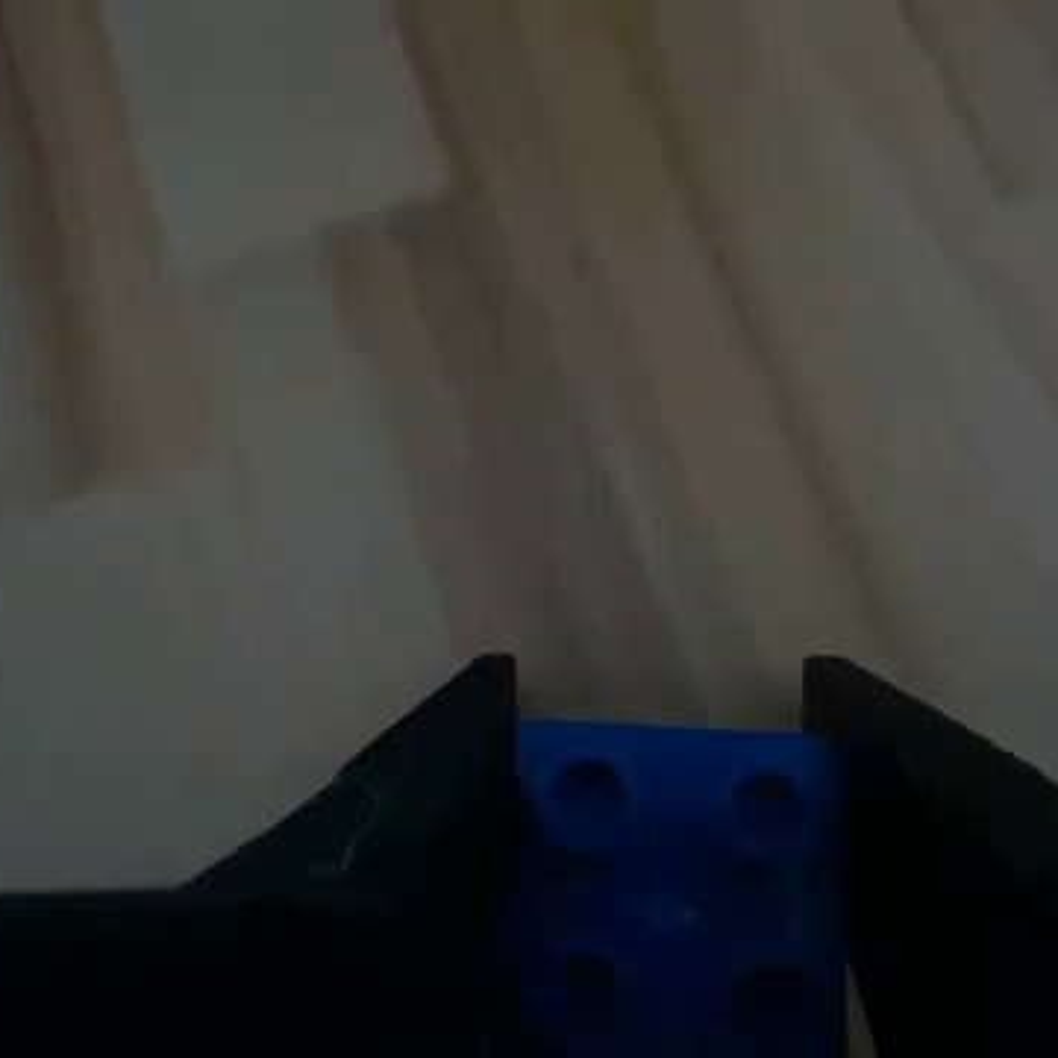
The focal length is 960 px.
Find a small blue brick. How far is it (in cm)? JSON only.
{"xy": [674, 906], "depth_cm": 8.2}
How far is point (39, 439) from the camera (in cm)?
12.6
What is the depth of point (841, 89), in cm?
13.6
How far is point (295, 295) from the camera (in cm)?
13.0
